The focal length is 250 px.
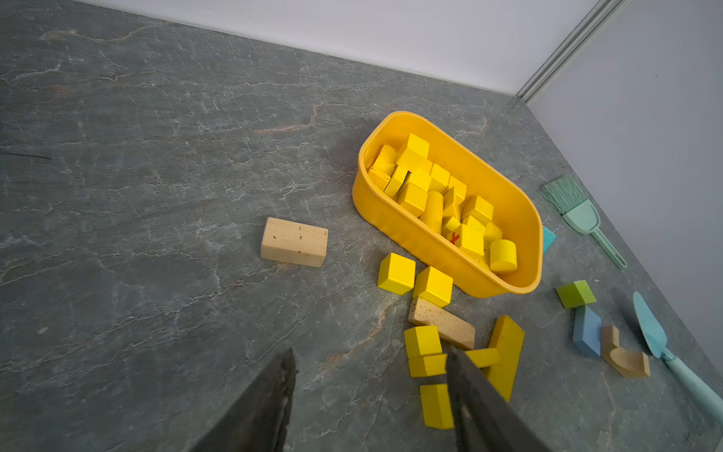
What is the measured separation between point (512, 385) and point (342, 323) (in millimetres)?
190

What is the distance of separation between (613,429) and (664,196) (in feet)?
1.462

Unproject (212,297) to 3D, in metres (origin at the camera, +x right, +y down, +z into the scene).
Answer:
(-0.133, 0.061, 0.223)

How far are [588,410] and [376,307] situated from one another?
28.6cm

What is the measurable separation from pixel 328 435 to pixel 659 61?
0.835 metres

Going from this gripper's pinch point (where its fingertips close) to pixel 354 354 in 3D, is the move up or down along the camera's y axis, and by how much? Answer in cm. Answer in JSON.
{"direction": "down", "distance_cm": 6.7}

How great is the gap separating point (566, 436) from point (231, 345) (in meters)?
0.362

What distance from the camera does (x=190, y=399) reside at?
0.187 metres

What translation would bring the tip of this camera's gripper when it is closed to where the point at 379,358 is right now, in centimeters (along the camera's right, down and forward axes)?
(1.5, 7.4, 15.3)

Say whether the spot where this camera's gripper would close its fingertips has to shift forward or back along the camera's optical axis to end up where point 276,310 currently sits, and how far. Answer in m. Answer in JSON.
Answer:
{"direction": "forward", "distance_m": 0.140}

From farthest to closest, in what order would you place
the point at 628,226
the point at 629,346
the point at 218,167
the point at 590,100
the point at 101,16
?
the point at 590,100, the point at 628,226, the point at 629,346, the point at 101,16, the point at 218,167

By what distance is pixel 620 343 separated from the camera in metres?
0.379

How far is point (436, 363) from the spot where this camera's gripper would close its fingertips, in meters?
0.170

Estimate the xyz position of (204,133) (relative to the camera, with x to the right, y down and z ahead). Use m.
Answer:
(-0.187, -0.097, 0.296)

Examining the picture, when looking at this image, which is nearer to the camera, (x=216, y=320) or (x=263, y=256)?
(x=216, y=320)

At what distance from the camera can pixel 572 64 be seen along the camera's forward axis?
0.641m

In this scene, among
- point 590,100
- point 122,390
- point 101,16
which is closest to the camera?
point 122,390

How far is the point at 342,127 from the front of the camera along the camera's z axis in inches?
15.21

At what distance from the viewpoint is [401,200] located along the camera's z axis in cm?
32.4

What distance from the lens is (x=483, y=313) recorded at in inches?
12.51

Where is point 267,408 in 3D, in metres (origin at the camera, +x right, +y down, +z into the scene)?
(-0.028, 0.049, 0.072)

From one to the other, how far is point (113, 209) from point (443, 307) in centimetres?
34.4

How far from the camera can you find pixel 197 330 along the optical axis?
20.8 cm

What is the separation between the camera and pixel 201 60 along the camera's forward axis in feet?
1.142

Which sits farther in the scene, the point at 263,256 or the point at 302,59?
the point at 302,59

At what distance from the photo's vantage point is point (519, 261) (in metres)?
0.322
